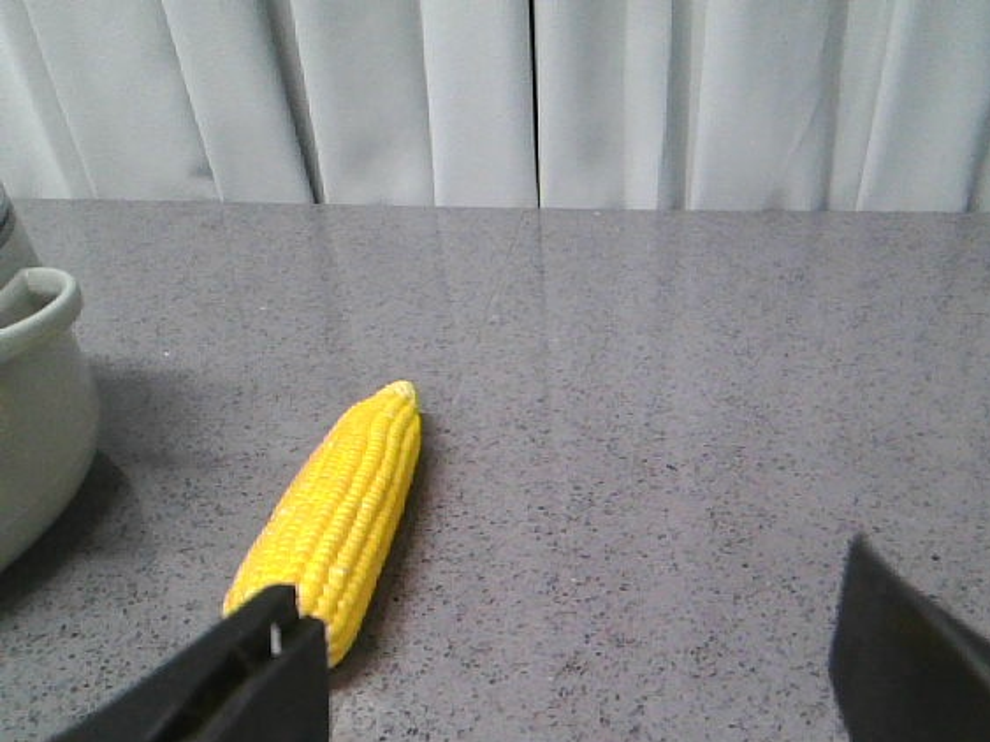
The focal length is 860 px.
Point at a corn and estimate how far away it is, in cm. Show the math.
Pixel: (326, 537)
Edge pixels: (291, 486), (392, 535)
Span in pixels = √((392 − 291)² + (535 − 486)²) = 112 px
Real span ≈ 4.6 cm
Depth = focal length × real span ÷ span in pixels = 860 × 4.6 ÷ 112 = 35.3 cm
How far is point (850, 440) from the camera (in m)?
0.456
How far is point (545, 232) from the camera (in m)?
0.702
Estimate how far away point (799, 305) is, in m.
0.587
